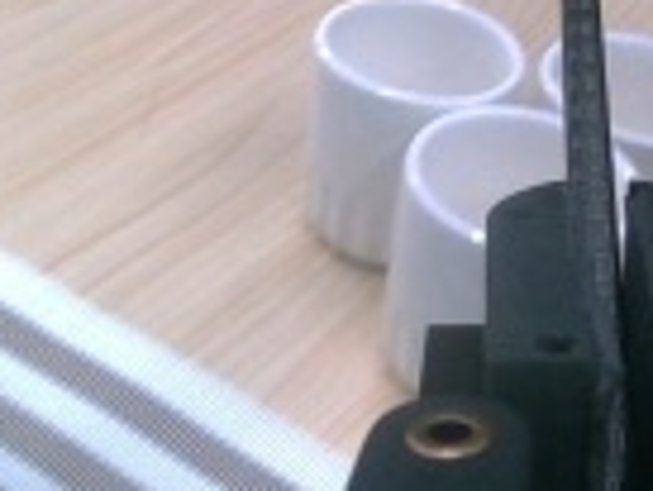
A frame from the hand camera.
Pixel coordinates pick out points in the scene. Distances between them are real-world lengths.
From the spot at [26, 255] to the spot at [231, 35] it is 5.8 inches.
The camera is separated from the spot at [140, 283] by 12.7 inches.
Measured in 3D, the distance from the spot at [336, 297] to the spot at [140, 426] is 2.9 inches.
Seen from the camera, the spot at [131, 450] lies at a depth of 10.9 inches.
